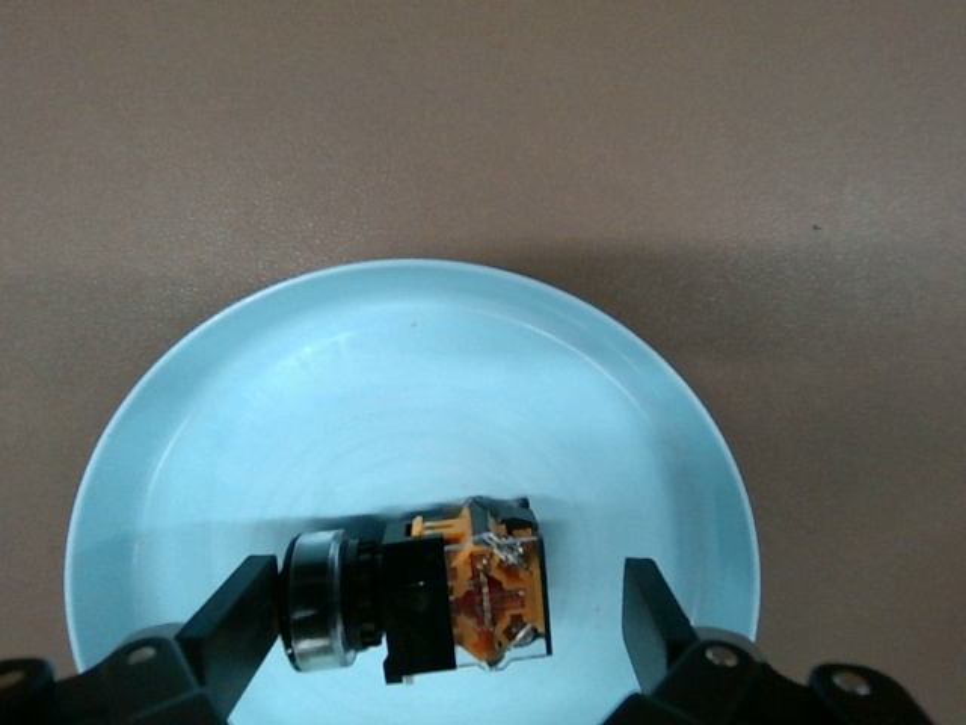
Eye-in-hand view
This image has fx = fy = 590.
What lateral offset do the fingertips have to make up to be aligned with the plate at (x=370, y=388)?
left by 0.9 in
